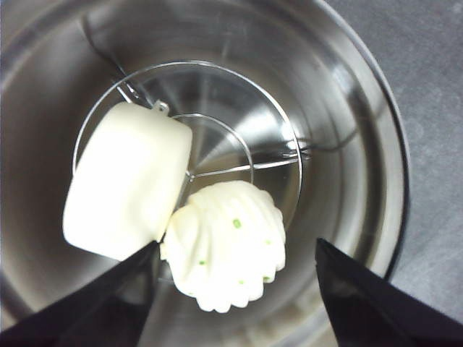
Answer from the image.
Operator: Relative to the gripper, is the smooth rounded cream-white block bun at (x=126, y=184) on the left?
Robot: yes
